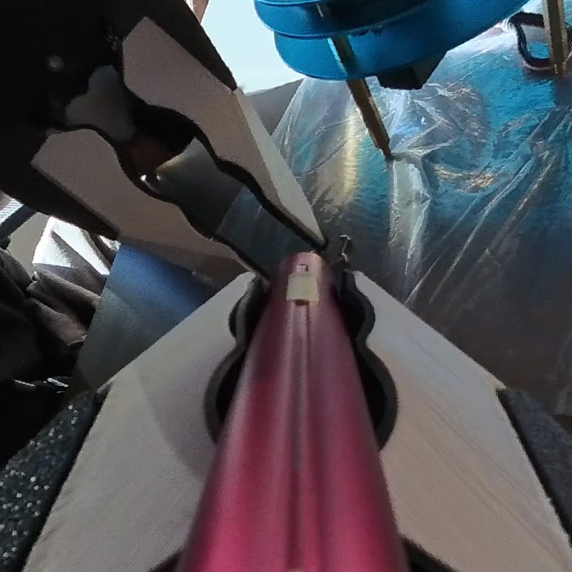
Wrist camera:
Q: What's the length of the vector from pixel (x=207, y=252) to pixel (x=461, y=434)?
a) 20.1 cm
b) 41.3 cm
c) 28.8 cm
d) 14.0 cm
A: d
Q: Estimate the camera's range to pixel (x=421, y=313).
a) 18.4 cm
b) 11.7 cm
A: a
Q: For this image, determine the depth of pixel (x=358, y=208).
a) 16.2 cm
b) 11.6 cm
c) 22.8 cm
A: c
Q: So how far away from us is pixel (x=207, y=252) in this picture?
a) 11.9 cm
b) 20.7 cm
c) 36.0 cm
A: b
Q: Could you tell me how far apart pixel (x=133, y=81) and pixel (x=496, y=243) really are?
a) 6.8 cm
b) 1.6 cm
c) 13.9 cm
d) 3.3 cm
A: c
